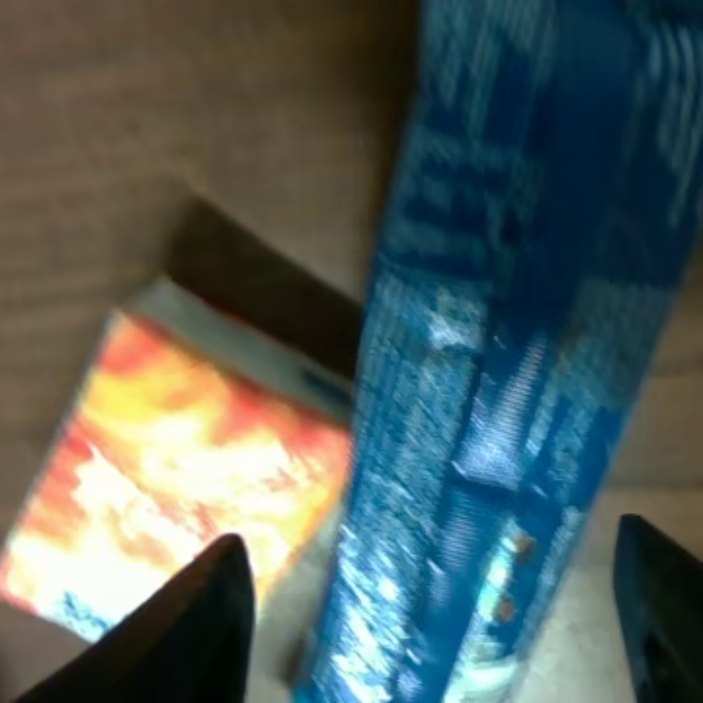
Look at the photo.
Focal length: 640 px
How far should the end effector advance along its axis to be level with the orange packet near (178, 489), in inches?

approx. 1 in

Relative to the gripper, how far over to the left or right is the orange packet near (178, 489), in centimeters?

5 cm left

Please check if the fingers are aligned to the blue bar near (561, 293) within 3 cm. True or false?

false

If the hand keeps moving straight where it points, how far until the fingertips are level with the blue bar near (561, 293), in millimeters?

approx. 17 mm

